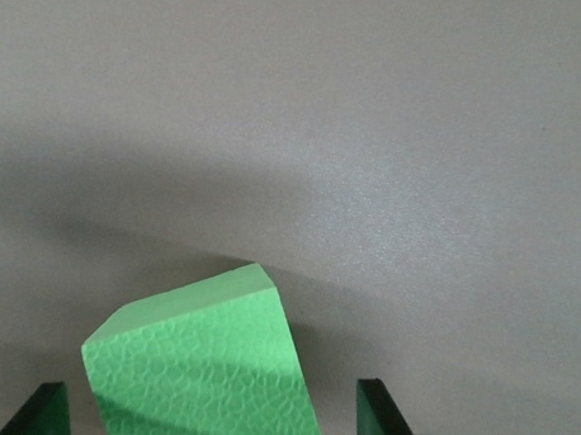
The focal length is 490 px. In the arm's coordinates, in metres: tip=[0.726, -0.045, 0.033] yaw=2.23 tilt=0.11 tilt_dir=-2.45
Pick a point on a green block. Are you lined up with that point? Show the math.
Green block: pixel (206, 403)
Spot straight below the gripper: (214, 387)
Offset right in the picture ≈ 0.000 m
Offset up in the picture ≈ 0.005 m (measured parallel to the ground, though from here the point appears below the landing spot)
Picture right, in the arm's axes = (cos(yaw), sin(yaw)) = (cos(2.23), sin(2.23)) = (-0.612, 0.790)
Picture up, in the arm's axes = (-sin(yaw), cos(yaw)) = (-0.790, -0.612)
Move = offset right * picture right + offset up * picture up = 0.000 * (-0.612, 0.790) + 0.005 * (-0.790, -0.612) = (-0.004, -0.003) m
Target = tip + move = (0.726, -0.045) + (-0.004, -0.003) = (0.722, -0.048) m
Length of the move = sqrt((-0.004)^2 + (-0.003)^2) = 0.005 m
Lined up (within 0.02 m)? 0.005 < 0.02, so yes
